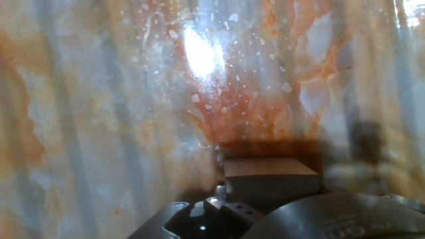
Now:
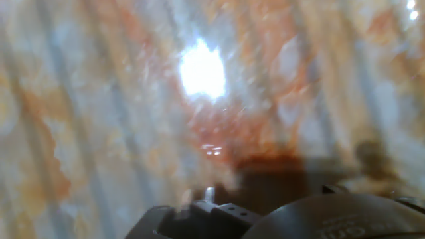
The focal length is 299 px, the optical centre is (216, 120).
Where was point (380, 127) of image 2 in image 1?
[409, 130]
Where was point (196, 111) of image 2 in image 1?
[202, 84]
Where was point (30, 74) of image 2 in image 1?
[6, 13]
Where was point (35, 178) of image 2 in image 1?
[2, 139]
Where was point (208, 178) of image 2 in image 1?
[208, 163]
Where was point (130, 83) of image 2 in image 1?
[128, 40]
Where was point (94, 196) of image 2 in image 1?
[71, 168]
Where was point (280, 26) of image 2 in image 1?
out of view
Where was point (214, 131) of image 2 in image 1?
[222, 111]
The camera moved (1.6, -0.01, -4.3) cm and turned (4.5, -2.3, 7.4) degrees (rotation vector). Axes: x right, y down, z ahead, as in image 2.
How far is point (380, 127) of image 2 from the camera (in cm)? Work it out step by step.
Same point in image 1: (409, 130)
Lens distortion: small
With the camera's turn undone = (409, 130) rotated by (-4.5, 2.3, -7.4) degrees = (428, 128)
Parallax in x = 428 - 380 = 48 px
Pixels from centre = 428 - 216 = 212 px
Depth = (focal length · move right - pixels from centre · move ahead) / parallax = (299 · 1.6 - 212 · (-4.3)) / 48 = (478.4 - (-911.6)) / 48 = 1390 / 48 = 29.0 cm
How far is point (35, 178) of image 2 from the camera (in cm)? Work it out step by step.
Same point in image 1: (2, 139)
Lens distortion: small
With the camera's turn undone = (2, 139) rotated by (-4.5, 2.3, -7.4) degrees = (23, 188)
Parallax in x = 23 - 35 = -12 px
Pixels from centre = 23 - 216 = -193 px
Depth = (focal length · move right - pixels from centre · move ahead) / parallax = (299 · 1.6 - (-193) · (-4.3)) / (-12) = (478.4 - 829.9) / (-12) = -351.5 / (-12) = 29.3 cm
